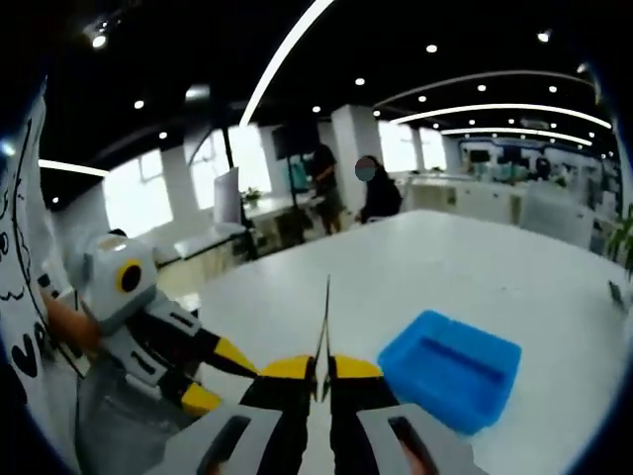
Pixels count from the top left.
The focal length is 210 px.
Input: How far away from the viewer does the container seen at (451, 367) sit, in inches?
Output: 8.6 in
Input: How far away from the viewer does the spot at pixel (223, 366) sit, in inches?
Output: 5.8 in
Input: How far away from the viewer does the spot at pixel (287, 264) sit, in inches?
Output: 26.2 in
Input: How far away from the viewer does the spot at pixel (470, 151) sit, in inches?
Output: 143.4 in
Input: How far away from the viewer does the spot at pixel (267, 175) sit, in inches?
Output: 160.9 in
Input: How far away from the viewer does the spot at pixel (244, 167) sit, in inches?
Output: 150.1 in
